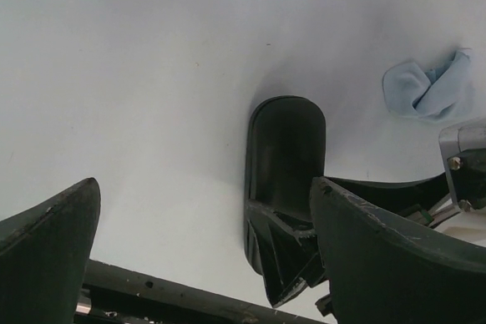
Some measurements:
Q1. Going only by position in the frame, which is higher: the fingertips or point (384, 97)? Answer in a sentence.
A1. Point (384, 97) is higher in the frame.

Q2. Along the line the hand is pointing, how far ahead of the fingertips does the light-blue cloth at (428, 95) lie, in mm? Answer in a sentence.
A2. The remaining forward travel before the fingers are even with the light-blue cloth at (428, 95) is 171 millimetres.

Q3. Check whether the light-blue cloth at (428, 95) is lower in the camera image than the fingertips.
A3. No.

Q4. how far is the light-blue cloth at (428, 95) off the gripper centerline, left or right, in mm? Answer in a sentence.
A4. Measured left/right from the fingertips, the light-blue cloth at (428, 95) sits 215 millimetres to the right.

